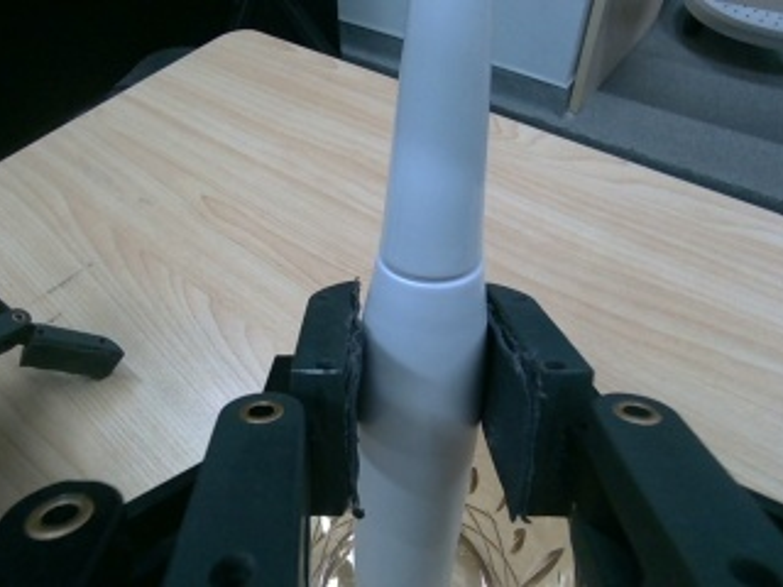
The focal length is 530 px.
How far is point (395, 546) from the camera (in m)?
0.111
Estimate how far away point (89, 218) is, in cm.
34.0
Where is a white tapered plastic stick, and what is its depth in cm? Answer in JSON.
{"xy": [426, 299], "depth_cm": 8.3}
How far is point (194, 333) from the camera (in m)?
0.278
